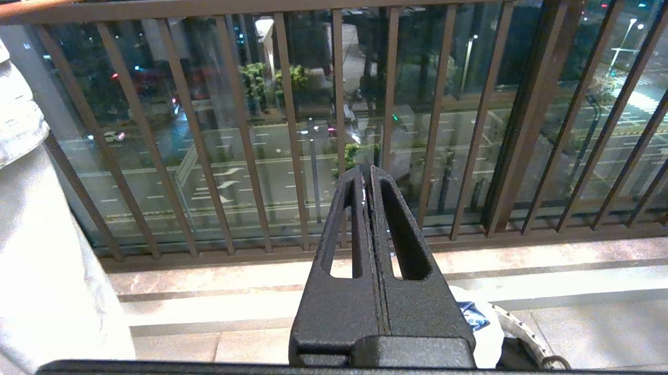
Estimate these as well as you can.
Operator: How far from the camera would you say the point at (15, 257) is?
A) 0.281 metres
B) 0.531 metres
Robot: B
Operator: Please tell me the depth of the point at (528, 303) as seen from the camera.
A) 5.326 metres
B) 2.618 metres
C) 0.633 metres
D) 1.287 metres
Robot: D
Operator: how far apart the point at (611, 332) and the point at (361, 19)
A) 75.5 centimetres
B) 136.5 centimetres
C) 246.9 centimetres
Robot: B
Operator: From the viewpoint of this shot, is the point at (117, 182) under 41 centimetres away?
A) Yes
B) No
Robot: B
